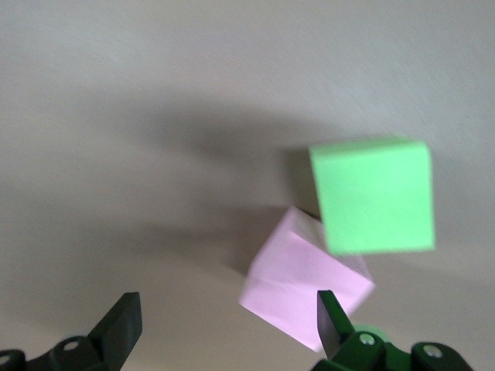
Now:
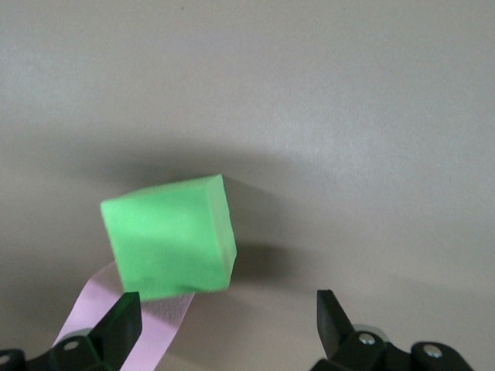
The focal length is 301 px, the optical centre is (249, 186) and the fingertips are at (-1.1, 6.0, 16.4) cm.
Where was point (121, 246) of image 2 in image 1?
[331, 199]
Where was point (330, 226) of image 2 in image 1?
out of view
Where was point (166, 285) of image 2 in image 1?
[373, 240]
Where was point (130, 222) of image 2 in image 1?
[341, 177]
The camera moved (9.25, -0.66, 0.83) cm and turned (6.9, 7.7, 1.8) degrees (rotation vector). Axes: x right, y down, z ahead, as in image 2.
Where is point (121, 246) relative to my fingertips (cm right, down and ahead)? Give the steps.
Same point in image 1: (331, 199)
Lens distortion: small
Without the rotation = (331, 199) rotated by (-6.9, -7.7, -1.8) degrees = (290, 233)
Shift in x = 290 - 121 = 169 px
Pixels from centre = 290 - 249 = 41 px
Depth = (focal length * move right - pixels from centre * move ahead) / shift = (301 * 9.25 - 41 * 0.83) / 169 = (2784.25 - 34.03) / 169 = 2750.22 / 169 = 16.3 cm
Right of the camera = (x - centre x) * depth / focal length = (121 - 249) * 16.3 / 301 = -6.9 cm
Down from the camera = (y - centre y) * depth / focal length = (246 - 186) * 16.3 / 301 = 3.2 cm
From the fingertips = (right, down, depth) - fingertips = (-6.9, 3.2, 16.3) - (-1.1, 6.0, 16.4) = (-5.8, -2.8, -0.1) cm
Between the fingers? no
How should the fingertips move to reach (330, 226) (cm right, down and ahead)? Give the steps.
Same point in image 1: out of view, so can't triangulate
Depth by eye ≈ 21.3 cm
Right of the camera = (x - centre x) * depth / focal length = (330 - 249) * 21.3 / 301 = 5.7 cm
Down from the camera = (y - centre y) * depth / focal length = (226 - 186) * 21.3 / 301 = 2.8 cm
From the fingertips = (right, down, depth) - fingertips = (5.7, 2.8, 21.3) - (-1.1, 6.0, 16.4) = (6.8, -3.2, 4.9) cm
Between the fingers? no
